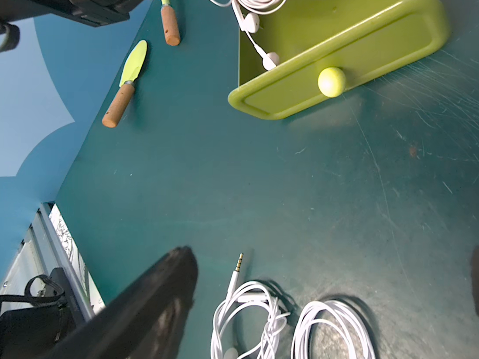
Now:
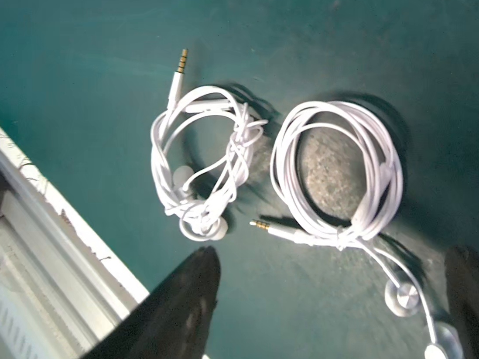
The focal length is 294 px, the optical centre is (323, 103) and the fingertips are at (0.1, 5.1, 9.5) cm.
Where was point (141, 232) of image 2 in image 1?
out of view
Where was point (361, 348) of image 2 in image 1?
out of view
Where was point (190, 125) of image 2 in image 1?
[239, 313]
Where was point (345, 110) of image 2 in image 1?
[336, 310]
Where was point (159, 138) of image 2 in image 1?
[218, 323]
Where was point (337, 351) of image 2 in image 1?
out of view
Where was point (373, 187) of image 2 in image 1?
out of view
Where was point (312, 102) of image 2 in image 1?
[317, 301]
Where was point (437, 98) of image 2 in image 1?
[394, 301]
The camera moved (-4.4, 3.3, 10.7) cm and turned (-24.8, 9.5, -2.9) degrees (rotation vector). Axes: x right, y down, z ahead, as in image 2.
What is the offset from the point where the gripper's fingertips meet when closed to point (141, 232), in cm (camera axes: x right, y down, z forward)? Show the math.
Same point in image 1: out of view, so can't triangulate
Depth by eye ≈ 20.4 cm
Right of the camera ≈ -12.7 cm
Down from the camera ≈ 8.4 cm
Offset = (right, down, depth) - fingertips = (-12.7, 8.4, 20.4) - (0.1, 5.1, 9.5) = (-12.8, 3.3, 10.9) cm
Between the fingers? no
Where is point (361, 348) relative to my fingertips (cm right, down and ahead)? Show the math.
Same point in image 1: out of view, so can't triangulate
Depth by eye ≈ 14.3 cm
Right of the camera ≈ 1.8 cm
Down from the camera ≈ 11.2 cm
Offset = (right, down, depth) - fingertips = (1.8, 11.2, 14.3) - (0.1, 5.1, 9.5) = (1.7, 6.1, 4.8) cm
Between the fingers? no
